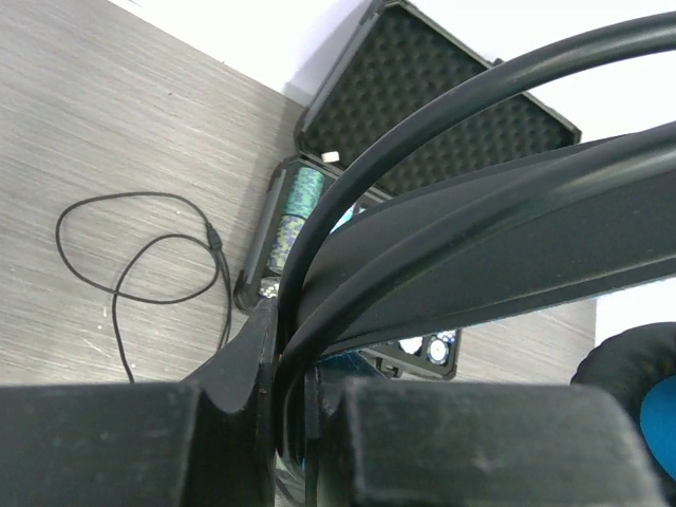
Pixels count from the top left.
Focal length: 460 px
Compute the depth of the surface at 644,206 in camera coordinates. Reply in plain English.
The range from the camera to the surface at 644,206 is 7.8 centimeters.

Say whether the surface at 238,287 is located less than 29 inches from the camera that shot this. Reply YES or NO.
YES

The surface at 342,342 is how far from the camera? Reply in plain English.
The estimated depth of the surface at 342,342 from the camera is 9.1 centimeters.

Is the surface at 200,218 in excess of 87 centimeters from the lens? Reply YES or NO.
NO

